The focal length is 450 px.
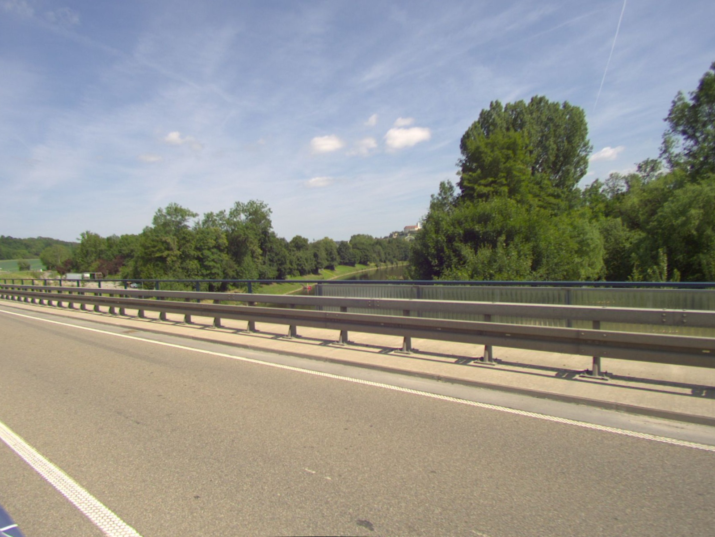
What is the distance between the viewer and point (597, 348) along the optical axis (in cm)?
530

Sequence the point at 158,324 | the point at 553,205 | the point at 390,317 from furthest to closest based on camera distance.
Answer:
1. the point at 553,205
2. the point at 158,324
3. the point at 390,317

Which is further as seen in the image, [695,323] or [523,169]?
[523,169]

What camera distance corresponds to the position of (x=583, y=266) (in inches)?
1563

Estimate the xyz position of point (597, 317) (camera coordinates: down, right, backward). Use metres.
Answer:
(0.56, 2.83, -5.51)

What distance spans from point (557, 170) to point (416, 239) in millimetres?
57207

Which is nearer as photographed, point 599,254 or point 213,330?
point 213,330

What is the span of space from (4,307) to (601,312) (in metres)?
24.7

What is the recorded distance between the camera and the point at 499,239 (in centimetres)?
2596

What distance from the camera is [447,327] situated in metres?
6.43

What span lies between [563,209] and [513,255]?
2216 cm

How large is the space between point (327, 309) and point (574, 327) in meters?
4.66

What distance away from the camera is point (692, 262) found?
3756cm

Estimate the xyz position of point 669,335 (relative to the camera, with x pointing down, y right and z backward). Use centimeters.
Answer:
(68, 324, -490)

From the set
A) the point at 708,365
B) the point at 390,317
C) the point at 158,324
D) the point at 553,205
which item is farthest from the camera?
the point at 553,205

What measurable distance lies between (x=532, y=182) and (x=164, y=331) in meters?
39.9

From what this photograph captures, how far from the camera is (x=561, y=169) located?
7808 centimetres

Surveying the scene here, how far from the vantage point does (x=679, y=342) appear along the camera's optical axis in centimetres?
486

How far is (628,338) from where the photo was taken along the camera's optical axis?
202 inches

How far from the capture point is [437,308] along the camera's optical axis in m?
6.77

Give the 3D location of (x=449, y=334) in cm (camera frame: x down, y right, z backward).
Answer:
(90, 129, -639)

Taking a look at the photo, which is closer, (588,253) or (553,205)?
(588,253)

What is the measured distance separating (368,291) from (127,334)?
6.42 m
